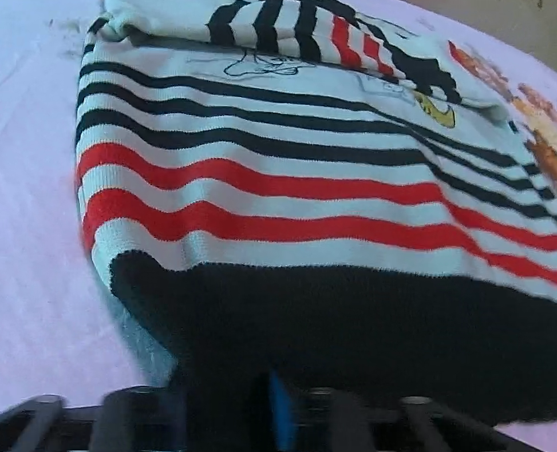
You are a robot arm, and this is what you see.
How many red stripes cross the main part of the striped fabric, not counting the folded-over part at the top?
There are two red stripes across the main part.

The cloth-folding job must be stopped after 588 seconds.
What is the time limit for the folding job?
588 seconds

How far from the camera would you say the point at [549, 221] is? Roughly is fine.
approx. 32 cm

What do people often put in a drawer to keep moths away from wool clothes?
Cedar blocks or mothballs

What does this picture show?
A folded striped piece of fabric, which looks like a garment, lies on a pale pinkish surface with dark gripper parts at the bottom edge.

